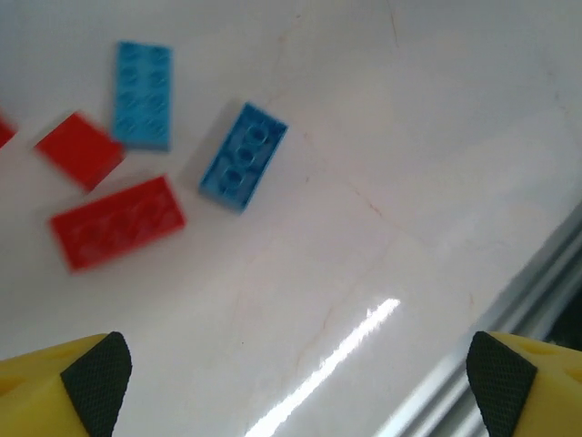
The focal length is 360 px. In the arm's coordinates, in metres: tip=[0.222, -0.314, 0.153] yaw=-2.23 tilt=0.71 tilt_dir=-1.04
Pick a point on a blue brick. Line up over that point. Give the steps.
Blue brick: pixel (243, 155)
Where the gripper would land: (230, 317)
Offset right in the picture ≈ 0.003 m
Offset up in the picture ≈ 0.101 m
Picture right, in the arm's axes = (cos(yaw), sin(yaw)) = (cos(-2.23), sin(-2.23)) = (-0.612, -0.790)
Picture up, in the arm's axes = (-sin(yaw), cos(yaw)) = (0.790, -0.612)
Move = offset right * picture right + offset up * picture up = 0.003 * (-0.612, -0.790) + 0.101 * (0.790, -0.612) = (0.078, -0.064) m
New position = tip + move = (0.222, -0.314) + (0.078, -0.064) = (0.300, -0.378) m
Distance to move = sqrt(0.078^2 + (-0.064)^2) = 0.101 m
Already lined up (within 0.02 m)? 0.101 >= 0.02, so no
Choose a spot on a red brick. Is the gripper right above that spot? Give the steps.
Red brick: pixel (116, 221)
Where the gripper would land: (230, 317)
Offset right in the picture ≈ -0.067 m
Offset up in the picture ≈ 0.054 m
Picture right, in the arm's axes = (cos(yaw), sin(yaw)) = (cos(-2.23), sin(-2.23)) = (-0.612, -0.790)
Picture up, in the arm's axes = (-sin(yaw), cos(yaw)) = (0.790, -0.612)
Move = offset right * picture right + offset up * picture up = -0.067 * (-0.612, -0.790) + 0.054 * (0.790, -0.612) = (0.084, 0.020) m
New position = tip + move = (0.222, -0.314) + (0.084, 0.020) = (0.306, -0.294) m
Distance to move = sqrt(0.084^2 + 0.020^2) = 0.086 m
Lined up (within 0.02 m)? 0.086 >= 0.02, so no
